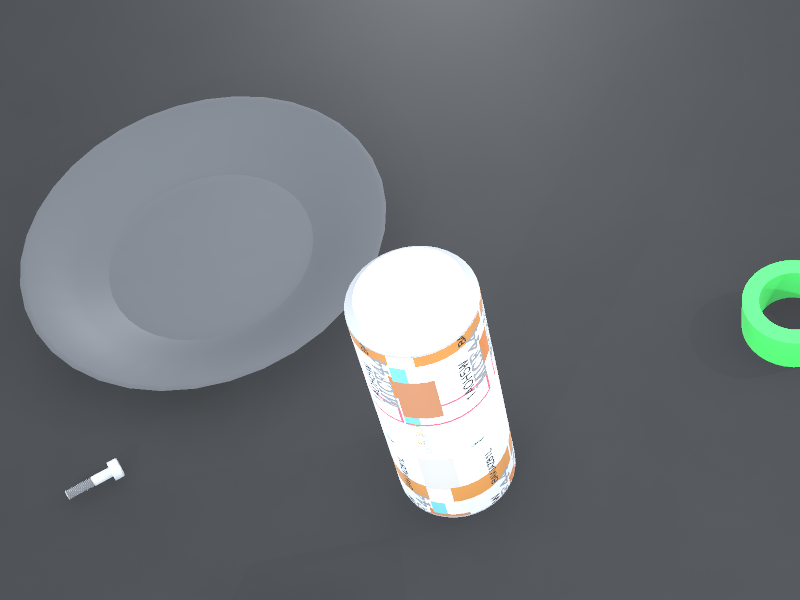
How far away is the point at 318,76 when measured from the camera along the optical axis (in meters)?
0.84

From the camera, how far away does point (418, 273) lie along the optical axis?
22.45 inches

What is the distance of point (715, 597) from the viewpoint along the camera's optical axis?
613 mm

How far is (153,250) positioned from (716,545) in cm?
33.0

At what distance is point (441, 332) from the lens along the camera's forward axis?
1.812ft

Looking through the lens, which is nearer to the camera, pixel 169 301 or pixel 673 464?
pixel 673 464

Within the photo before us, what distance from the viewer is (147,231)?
786 millimetres

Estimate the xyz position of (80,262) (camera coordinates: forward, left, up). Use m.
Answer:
(0.773, 0.167, 0.020)

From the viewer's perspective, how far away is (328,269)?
2.431ft

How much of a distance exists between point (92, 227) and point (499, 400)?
0.28 metres

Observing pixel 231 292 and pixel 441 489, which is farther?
pixel 231 292

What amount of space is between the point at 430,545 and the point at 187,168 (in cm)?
27.0

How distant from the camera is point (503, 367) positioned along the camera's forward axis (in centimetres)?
70.0

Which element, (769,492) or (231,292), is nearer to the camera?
(769,492)

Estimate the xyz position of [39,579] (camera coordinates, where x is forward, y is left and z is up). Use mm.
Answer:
(674, 164, -127)

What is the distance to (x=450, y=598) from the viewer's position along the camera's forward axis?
63.3 cm

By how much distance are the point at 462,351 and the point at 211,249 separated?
0.25 metres
